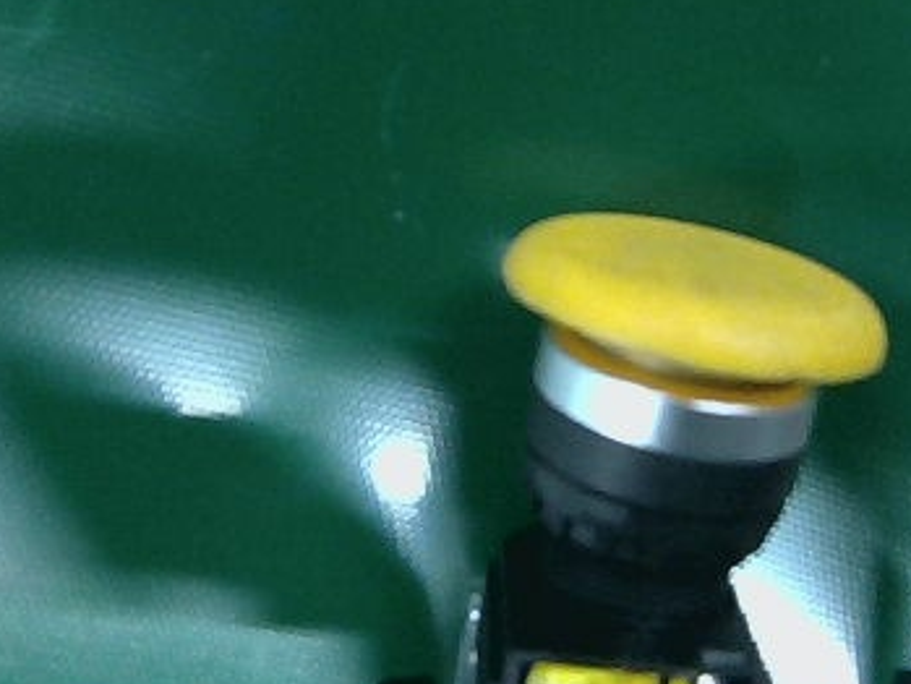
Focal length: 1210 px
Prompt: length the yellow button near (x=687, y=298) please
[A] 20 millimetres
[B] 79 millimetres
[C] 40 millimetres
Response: [C]

